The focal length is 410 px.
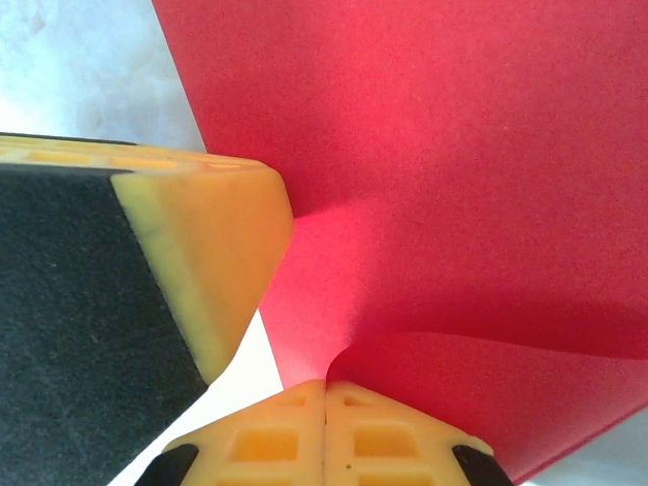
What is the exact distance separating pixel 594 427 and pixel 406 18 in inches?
3.03

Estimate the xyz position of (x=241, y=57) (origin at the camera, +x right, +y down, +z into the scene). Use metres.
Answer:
(-0.017, -0.039, 0.086)

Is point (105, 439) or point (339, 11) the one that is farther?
point (339, 11)

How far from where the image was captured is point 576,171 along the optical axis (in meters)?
0.061

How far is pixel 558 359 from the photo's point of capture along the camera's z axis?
0.069 meters

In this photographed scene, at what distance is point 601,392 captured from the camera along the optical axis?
2.63 inches

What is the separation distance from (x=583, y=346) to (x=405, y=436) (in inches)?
1.34

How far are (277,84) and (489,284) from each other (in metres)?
0.058

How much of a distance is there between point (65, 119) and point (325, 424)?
0.128m

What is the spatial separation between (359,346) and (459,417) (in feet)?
0.082

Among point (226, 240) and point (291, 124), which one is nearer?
point (226, 240)

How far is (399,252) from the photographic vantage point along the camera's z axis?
0.081m

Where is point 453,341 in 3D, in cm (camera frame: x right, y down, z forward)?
(2.5, 1.9, 7.9)

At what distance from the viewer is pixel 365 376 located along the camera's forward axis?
0.091 meters

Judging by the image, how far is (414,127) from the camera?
2.82 inches

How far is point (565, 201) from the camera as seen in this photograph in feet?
0.206

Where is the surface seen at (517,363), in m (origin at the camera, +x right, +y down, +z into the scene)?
(0.035, 0.022, 0.073)

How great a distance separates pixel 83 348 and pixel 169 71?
77 mm

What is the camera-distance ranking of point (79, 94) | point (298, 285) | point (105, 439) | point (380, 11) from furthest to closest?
point (79, 94) → point (298, 285) → point (380, 11) → point (105, 439)

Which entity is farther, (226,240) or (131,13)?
(131,13)

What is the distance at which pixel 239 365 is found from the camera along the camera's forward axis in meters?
0.123

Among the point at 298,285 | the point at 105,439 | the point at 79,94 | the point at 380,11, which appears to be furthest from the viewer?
the point at 79,94

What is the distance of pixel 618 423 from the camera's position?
6.7 centimetres
